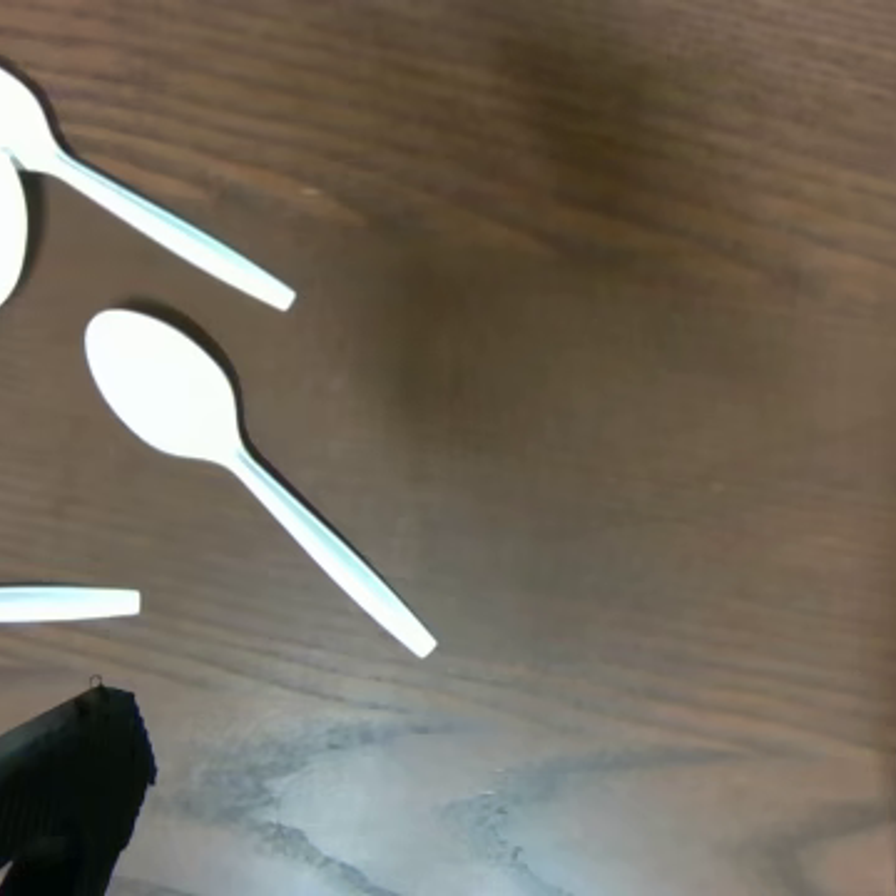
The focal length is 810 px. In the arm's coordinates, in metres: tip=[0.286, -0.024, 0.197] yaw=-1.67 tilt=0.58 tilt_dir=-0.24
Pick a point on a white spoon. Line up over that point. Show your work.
White spoon: pixel (163, 382)
Spot straight below the gripper: (459, 605)
Offset right in the picture ≈ -0.111 m
Offset up in the picture ≈ 0.080 m
Picture right, in the arm's axes = (cos(yaw), sin(yaw)) = (cos(-1.67), sin(-1.67)) = (-0.099, -0.995)
Picture up, in the arm's axes = (-sin(yaw), cos(yaw)) = (0.995, -0.099)
Move = offset right × picture right + offset up × picture up = -0.111 × (-0.099, -0.995) + 0.080 × (0.995, -0.099) = (0.091, 0.103) m
Target = tip + move = (0.286, -0.024) + (0.091, 0.103) = (0.377, 0.079) m
Distance to move = √(0.091² + 0.103²) = 0.137 m
Lined up before the move (within 0.02 m)? 0.137 ≥ 0.02, so no
